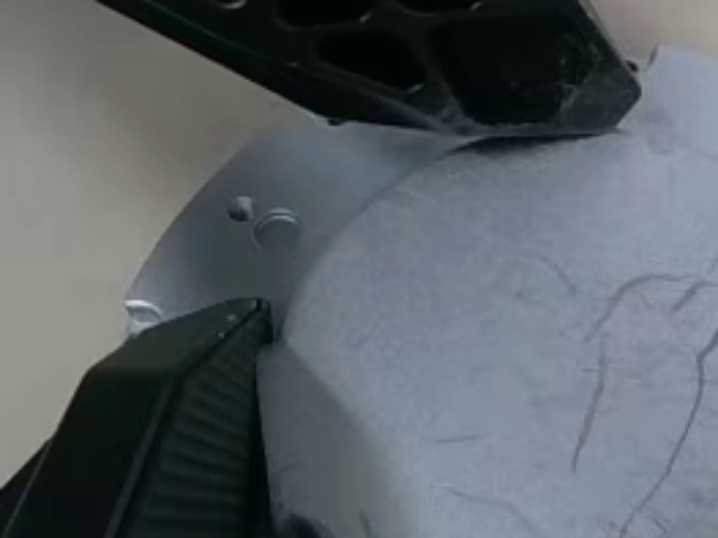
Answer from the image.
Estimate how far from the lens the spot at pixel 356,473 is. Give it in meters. 0.092m
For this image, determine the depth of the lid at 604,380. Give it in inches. 3.7in
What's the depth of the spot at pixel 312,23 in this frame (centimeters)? 9.4cm
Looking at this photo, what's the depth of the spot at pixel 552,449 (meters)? 0.091m
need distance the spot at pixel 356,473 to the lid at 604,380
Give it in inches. 0.9in
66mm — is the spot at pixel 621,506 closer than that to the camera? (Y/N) N
